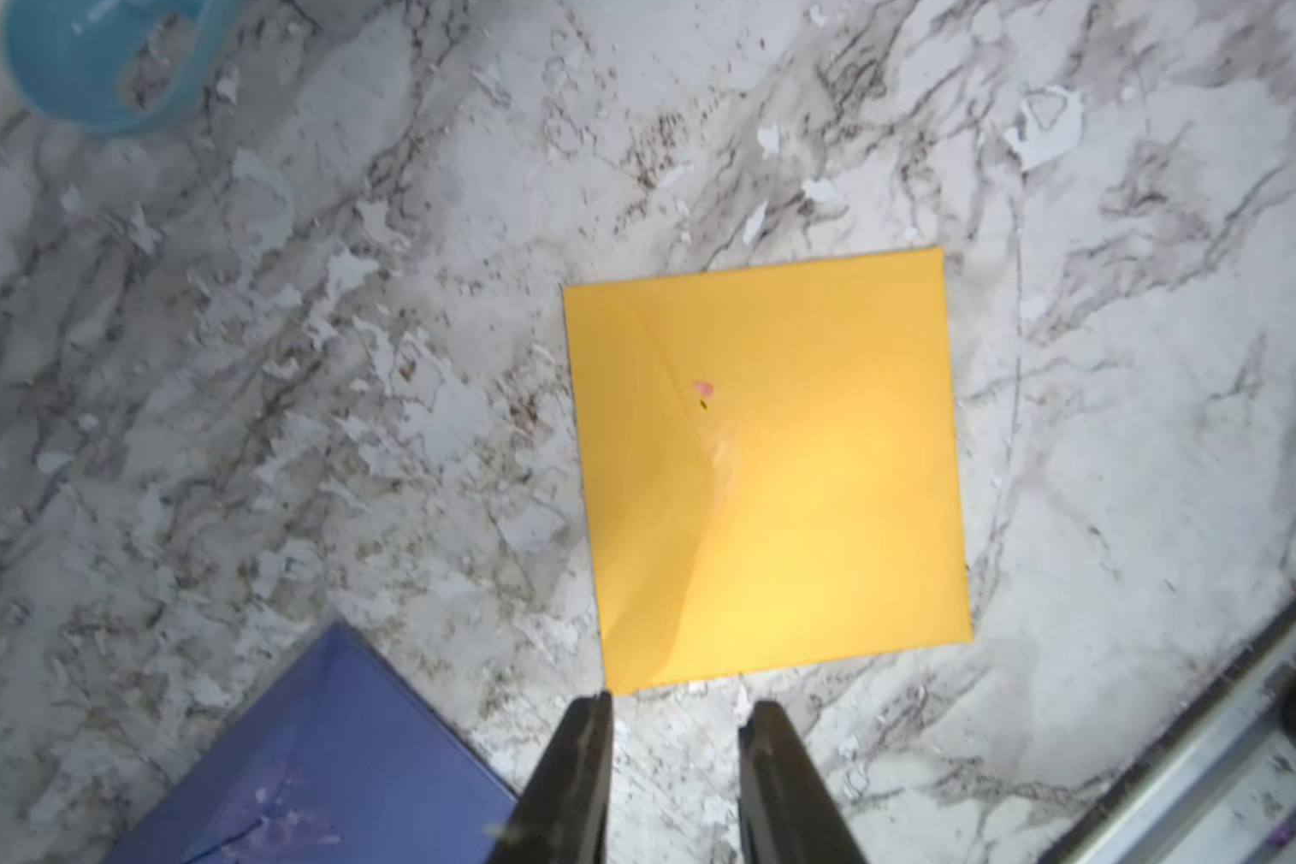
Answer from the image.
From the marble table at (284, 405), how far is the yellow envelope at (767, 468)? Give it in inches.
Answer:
5.4 inches
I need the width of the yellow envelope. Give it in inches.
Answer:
4.3 inches
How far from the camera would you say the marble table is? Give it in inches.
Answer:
6.3 inches
